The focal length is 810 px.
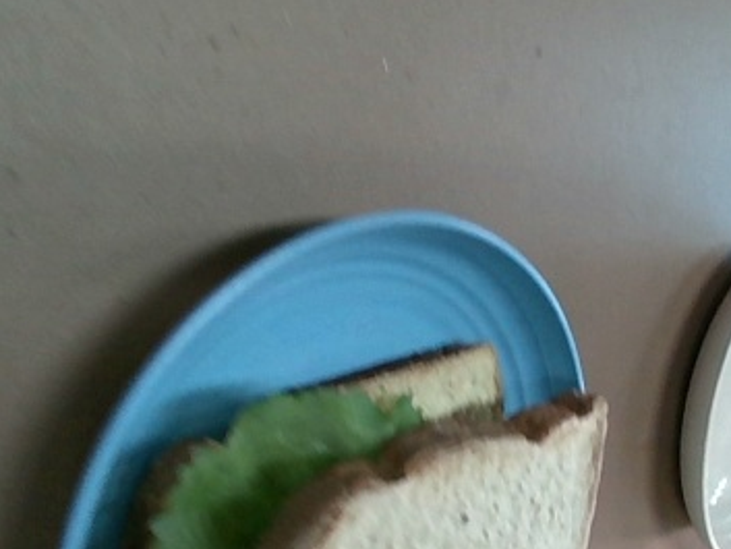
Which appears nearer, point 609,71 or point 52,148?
point 52,148

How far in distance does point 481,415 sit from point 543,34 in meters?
0.140

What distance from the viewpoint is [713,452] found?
1.406ft

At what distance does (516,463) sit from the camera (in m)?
0.222

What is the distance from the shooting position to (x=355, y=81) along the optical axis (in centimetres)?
24.6

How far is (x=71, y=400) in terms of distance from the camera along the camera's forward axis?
203 millimetres

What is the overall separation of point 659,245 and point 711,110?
74mm

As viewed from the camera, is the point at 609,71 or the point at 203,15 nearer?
the point at 203,15

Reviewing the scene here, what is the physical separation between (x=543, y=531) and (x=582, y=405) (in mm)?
43

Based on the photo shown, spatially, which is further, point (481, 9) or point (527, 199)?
point (527, 199)

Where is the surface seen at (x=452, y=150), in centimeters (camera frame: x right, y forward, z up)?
(3.0, 27.5, 4.1)

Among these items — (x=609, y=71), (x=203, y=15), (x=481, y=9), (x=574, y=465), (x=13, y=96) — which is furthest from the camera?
(x=609, y=71)

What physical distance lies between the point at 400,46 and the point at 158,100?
0.082 m

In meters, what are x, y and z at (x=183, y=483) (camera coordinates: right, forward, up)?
(-0.043, 0.192, -0.050)

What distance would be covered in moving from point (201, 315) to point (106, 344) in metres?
0.032

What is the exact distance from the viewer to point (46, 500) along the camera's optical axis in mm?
202

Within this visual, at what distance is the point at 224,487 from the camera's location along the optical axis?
0.193 metres

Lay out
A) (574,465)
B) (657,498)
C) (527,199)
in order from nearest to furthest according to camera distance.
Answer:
(574,465) < (527,199) < (657,498)

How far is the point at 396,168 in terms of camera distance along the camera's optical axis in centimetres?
26.0

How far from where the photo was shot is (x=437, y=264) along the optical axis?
0.254 metres

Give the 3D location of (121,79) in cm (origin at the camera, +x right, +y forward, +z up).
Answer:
(-5.7, 20.3, 4.5)

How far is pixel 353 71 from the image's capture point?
24.5 cm

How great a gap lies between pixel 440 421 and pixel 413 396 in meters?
0.017
